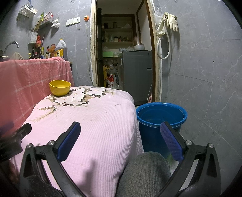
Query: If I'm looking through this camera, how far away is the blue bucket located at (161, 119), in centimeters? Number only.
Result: 54.5
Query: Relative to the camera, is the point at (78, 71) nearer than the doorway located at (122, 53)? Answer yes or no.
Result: Yes.
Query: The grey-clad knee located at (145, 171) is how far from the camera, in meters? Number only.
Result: 0.134
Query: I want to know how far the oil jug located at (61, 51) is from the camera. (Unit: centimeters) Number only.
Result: 66.0
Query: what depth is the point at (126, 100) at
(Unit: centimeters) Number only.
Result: 41.9
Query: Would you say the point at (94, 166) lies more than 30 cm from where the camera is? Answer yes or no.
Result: No.
